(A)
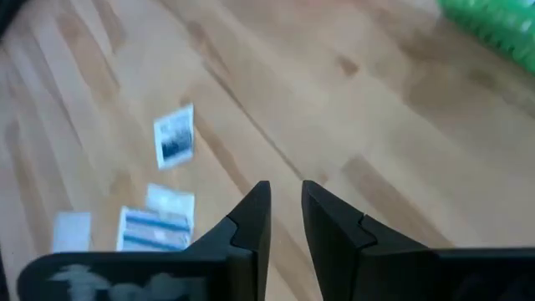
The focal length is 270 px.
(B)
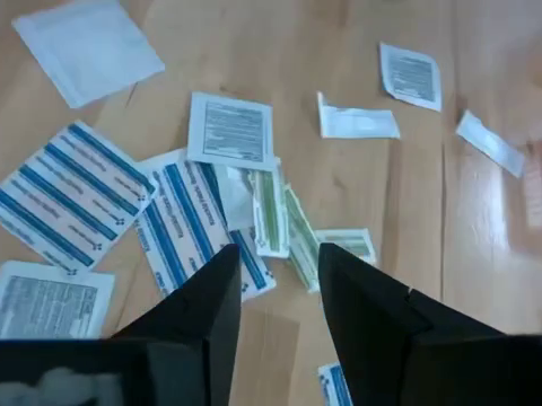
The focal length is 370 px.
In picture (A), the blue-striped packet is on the left.
